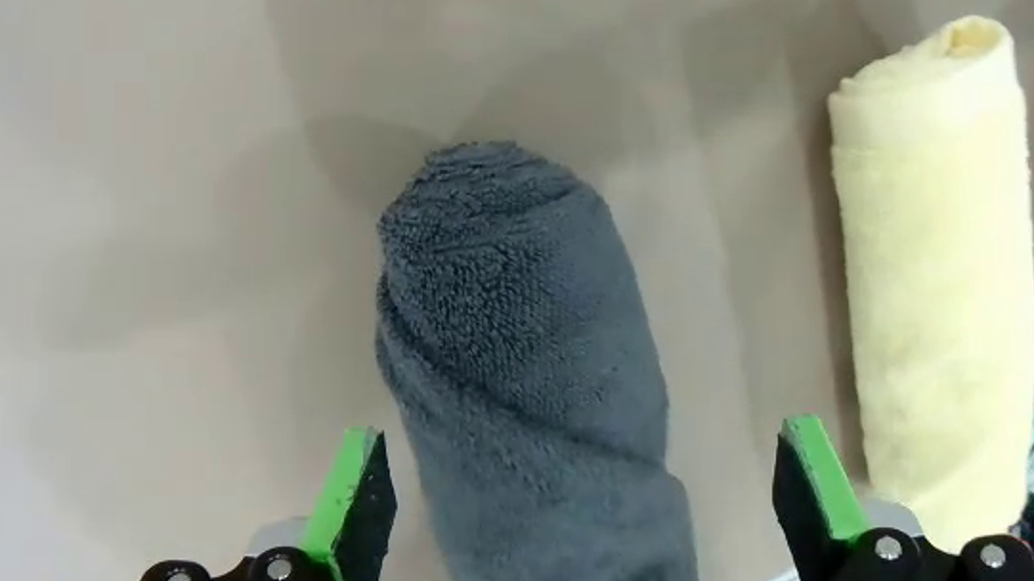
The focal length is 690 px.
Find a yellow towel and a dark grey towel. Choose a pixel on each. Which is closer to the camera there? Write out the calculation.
Yellow towel: at (927, 125), depth: about 21.5 cm
Dark grey towel: at (517, 344), depth: about 17.0 cm
Depths: 17.0 < 21.5
Answer: dark grey towel
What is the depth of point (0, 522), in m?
0.191
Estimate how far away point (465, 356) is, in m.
0.170
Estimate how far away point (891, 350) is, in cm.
24.8
